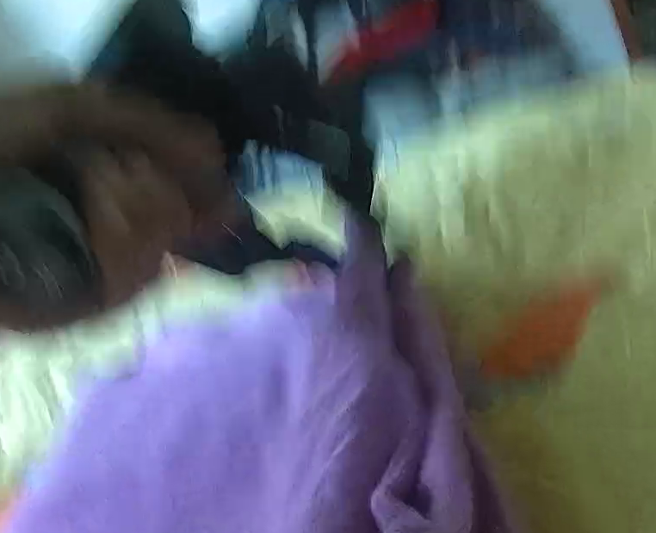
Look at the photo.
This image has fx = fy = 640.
Q1. How far is point (443,310) from me, looking through this camera, in centimeters?
A1. approx. 31.1 cm

Q2. How far is point (326,9) from me, looking through this camera, in centimeters?
A2. approx. 192.4 cm

Q3. How far is point (140,163) from me, looking through this camera, in centimeters?
A3. approx. 20.5 cm

Q4. How far is point (596,263) from me, looking through this camera, in centimeters?
A4. approx. 28.1 cm

Q5. How far is point (404,192) from me, looking through this camera, in centimeters?
A5. approx. 54.5 cm

Q6. How far is point (180,82) from me, looking through this camera, in centimeters?
A6. approx. 24.9 cm

Q7. Measure how far point (326,9) and point (596,263) are from each other. (Unit: centimeters)
A7. approx. 183.7 cm

